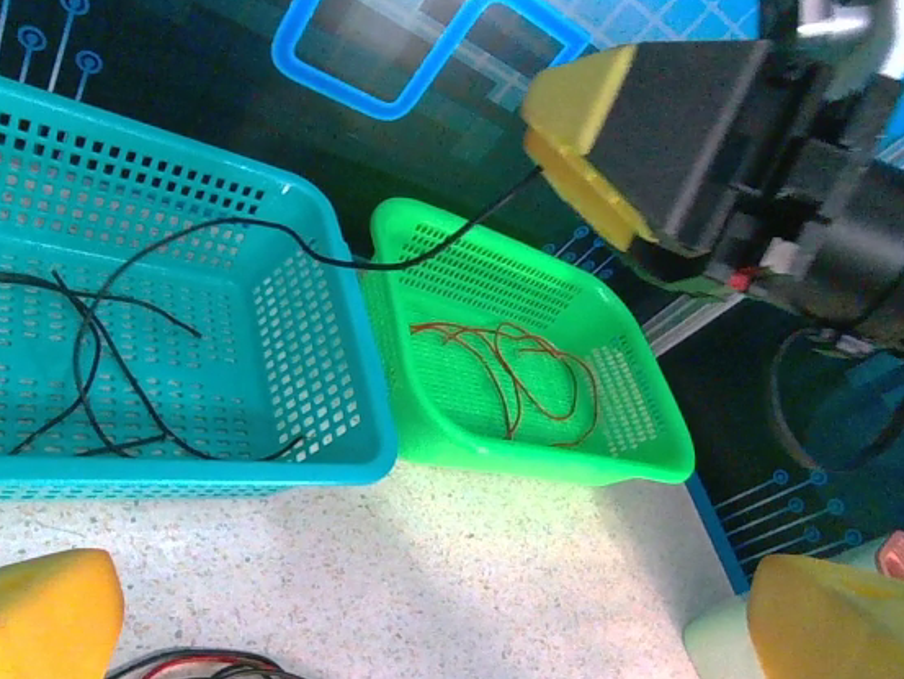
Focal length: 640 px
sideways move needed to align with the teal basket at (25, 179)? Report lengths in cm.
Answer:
26.9 centimetres to the left or so.
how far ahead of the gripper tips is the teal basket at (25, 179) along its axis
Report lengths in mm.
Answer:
Around 349 millimetres to go.
